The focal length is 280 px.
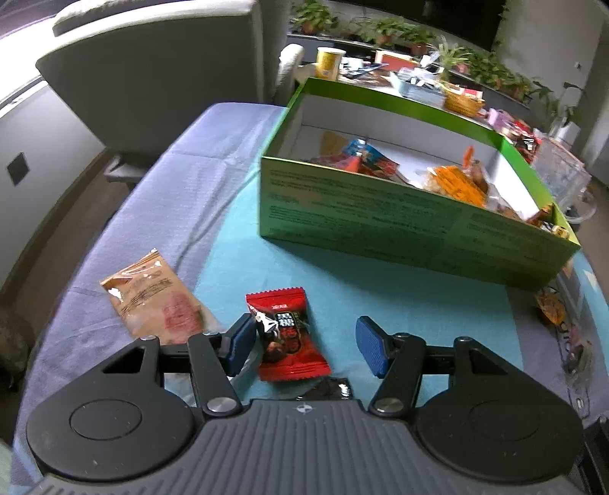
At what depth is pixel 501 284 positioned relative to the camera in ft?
0.690

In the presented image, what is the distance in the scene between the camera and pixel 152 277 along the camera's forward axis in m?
0.167

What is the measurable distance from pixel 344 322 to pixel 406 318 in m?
0.045

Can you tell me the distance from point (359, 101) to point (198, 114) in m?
0.446

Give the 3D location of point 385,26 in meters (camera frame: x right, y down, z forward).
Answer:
(0.648, -1.820, 1.659)

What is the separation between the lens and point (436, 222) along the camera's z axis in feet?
0.573

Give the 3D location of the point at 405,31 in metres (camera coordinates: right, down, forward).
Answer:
(0.822, -1.825, 1.674)

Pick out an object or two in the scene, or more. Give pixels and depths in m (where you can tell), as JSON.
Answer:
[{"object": "tan snack pouch", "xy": [152, 301], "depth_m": 0.153}, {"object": "grey sofa", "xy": [152, 76], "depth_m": 0.446}, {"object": "glass mug", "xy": [563, 183]}, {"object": "green box", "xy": [400, 225], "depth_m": 0.182}, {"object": "red snack packet", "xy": [286, 335], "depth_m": 0.148}]

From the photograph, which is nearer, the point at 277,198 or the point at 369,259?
the point at 277,198

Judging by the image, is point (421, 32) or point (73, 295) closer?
point (73, 295)

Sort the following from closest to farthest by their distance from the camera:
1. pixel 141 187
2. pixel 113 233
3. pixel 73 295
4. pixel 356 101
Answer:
1. pixel 73 295
2. pixel 113 233
3. pixel 141 187
4. pixel 356 101

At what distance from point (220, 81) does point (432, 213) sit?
20.26 inches

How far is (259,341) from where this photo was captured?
0.152 m

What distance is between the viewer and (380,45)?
1781mm

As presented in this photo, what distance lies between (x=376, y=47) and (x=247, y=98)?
192.4 cm

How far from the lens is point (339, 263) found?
0.205m

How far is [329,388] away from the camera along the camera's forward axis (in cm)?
13.9

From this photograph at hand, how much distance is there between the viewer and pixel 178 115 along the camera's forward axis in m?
0.582
